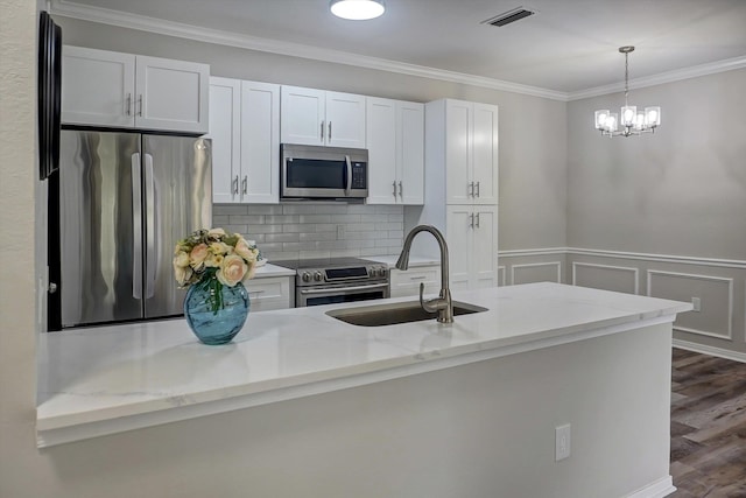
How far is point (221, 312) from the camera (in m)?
1.557
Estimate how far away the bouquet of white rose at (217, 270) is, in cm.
153.4
